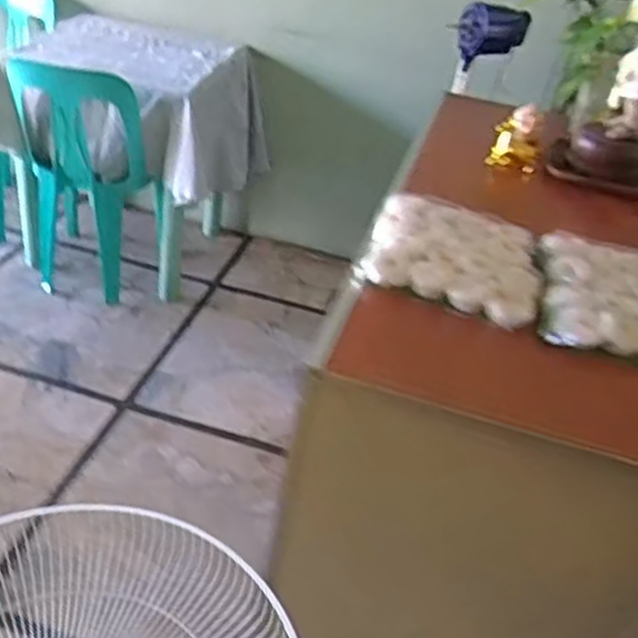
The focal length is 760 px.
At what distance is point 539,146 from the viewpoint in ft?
4.573

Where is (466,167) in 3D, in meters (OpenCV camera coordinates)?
(0.259, -0.266, 1.403)

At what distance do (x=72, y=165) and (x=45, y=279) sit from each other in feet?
1.330

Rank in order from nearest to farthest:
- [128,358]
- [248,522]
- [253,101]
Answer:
[248,522] < [128,358] < [253,101]

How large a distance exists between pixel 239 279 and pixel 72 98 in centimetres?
86.1

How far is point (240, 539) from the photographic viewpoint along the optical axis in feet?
5.848

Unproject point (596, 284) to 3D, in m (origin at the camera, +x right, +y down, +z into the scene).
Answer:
(0.362, -0.043, 1.042)

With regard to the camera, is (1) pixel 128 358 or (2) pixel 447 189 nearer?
(2) pixel 447 189

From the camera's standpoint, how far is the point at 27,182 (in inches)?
92.00

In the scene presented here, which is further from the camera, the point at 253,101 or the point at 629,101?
the point at 253,101

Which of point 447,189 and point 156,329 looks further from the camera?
point 156,329

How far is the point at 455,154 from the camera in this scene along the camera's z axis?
4.715 feet

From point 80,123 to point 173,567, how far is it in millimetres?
1641

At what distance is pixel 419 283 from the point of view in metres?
1.020

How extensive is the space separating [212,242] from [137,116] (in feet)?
2.251

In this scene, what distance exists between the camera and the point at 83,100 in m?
2.078

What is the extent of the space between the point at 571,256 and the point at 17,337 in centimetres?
169.7

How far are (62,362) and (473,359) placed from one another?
4.840 feet

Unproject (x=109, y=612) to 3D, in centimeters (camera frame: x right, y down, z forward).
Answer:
(-23.0, 32.2, 78.8)

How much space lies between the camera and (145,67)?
7.452ft

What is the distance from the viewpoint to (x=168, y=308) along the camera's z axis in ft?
7.656

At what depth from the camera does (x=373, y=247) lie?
1.076 m

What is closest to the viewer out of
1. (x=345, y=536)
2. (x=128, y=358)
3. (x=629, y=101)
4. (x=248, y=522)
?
(x=345, y=536)
